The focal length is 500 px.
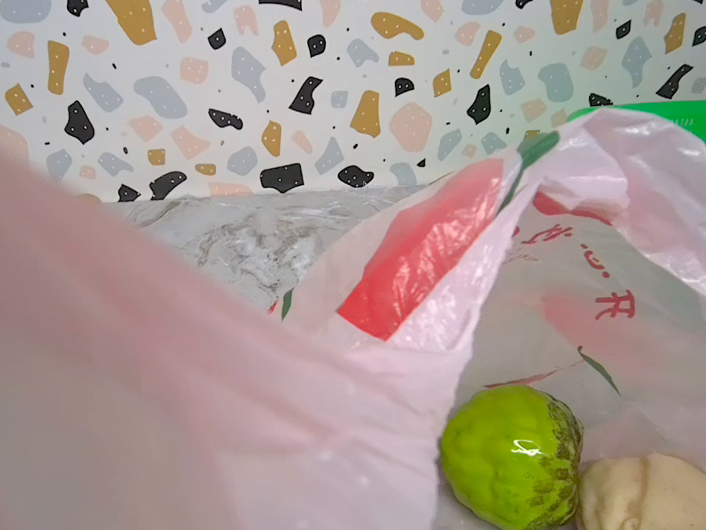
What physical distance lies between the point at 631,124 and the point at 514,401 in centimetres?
17.4

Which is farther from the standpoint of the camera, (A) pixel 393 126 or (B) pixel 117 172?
(A) pixel 393 126

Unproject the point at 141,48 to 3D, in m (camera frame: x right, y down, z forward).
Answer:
(-0.234, -0.218, 0.547)

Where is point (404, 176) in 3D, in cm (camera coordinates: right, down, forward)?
(6.3, -10.8, 72.6)

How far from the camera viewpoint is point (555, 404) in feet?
0.978

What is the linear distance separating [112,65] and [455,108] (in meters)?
0.422

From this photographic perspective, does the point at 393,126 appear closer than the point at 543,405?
No

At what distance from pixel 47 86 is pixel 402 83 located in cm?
41.4

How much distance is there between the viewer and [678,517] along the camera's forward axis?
257 millimetres

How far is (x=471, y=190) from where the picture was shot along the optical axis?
123 mm

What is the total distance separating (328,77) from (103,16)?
10.04 inches

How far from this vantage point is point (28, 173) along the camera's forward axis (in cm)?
55.2

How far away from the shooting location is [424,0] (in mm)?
623

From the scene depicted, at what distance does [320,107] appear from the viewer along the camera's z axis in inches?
25.34

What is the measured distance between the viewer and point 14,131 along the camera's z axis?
53.9 cm

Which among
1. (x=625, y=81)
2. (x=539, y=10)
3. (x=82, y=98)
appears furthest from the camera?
(x=625, y=81)

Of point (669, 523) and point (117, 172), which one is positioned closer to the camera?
point (669, 523)

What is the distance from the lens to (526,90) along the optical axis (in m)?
0.718

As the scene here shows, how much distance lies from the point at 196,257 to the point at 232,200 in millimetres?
126

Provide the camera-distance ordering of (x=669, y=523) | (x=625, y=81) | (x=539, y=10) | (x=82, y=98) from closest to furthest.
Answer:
(x=669, y=523) < (x=82, y=98) < (x=539, y=10) < (x=625, y=81)

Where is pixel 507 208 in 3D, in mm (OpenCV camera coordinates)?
(33, -11, 122)

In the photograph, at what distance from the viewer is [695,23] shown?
73.8 centimetres

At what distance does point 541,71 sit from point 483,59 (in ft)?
0.274
